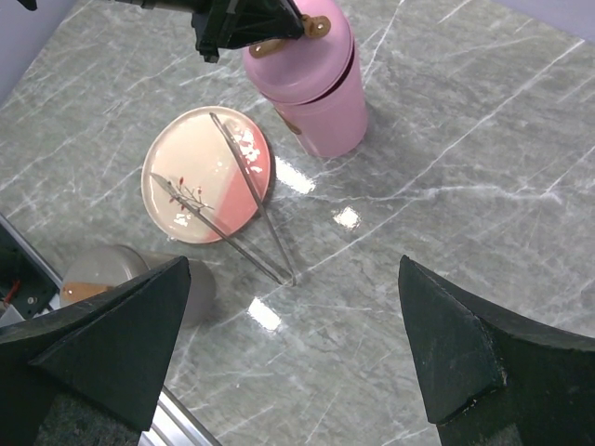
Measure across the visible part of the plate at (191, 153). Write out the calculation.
True span ≈ 21.0 cm
Edges: (156, 224), (256, 125)
Span in pixels = sqrt((256 - 156)^2 + (224 - 125)^2) = 141 px
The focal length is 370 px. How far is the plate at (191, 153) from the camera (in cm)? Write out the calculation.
Depth = focal length * true span / span in pixels = 370 * 21.0 / 141 = 55.1 cm
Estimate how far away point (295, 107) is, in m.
0.369
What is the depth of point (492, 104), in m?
0.475
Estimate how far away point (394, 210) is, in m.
0.481
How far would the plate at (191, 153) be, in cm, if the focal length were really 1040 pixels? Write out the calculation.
Depth = focal length * true span / span in pixels = 1040 * 21.0 / 141 = 154.9 cm
